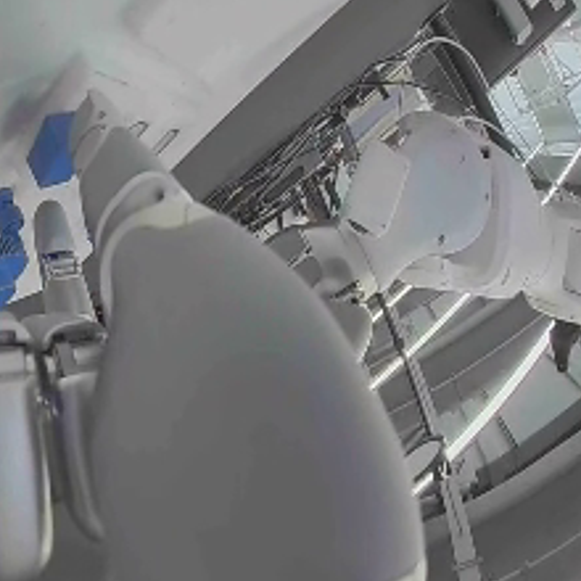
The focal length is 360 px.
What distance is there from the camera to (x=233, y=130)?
0.32 m

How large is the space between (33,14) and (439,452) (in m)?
0.91

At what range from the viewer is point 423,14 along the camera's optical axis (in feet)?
1.54

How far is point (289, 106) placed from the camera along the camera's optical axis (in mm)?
401

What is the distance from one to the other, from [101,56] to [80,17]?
0.02m

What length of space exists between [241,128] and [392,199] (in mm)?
172

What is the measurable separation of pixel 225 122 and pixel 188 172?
2.89 inches

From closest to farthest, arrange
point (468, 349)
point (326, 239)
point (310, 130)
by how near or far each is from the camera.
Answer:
point (326, 239) < point (310, 130) < point (468, 349)

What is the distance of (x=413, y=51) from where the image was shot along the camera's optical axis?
0.57 meters

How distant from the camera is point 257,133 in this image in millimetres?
399

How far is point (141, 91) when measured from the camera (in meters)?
0.13

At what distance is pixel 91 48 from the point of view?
0.320 ft

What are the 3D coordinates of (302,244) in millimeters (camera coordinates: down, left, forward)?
(-29, -10, 289)

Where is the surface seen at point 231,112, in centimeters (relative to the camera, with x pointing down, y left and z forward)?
(-11.6, 4.3, 27.4)

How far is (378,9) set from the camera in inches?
12.26

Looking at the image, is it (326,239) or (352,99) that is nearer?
(326,239)

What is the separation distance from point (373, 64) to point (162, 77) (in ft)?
1.57

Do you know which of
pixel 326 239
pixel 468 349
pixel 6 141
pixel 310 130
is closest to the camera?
pixel 6 141

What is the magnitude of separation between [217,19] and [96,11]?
0.06m

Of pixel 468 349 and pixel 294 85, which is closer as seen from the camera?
pixel 294 85

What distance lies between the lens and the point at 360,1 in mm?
259

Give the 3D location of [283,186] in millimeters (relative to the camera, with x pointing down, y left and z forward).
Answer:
(-156, 8, 671)
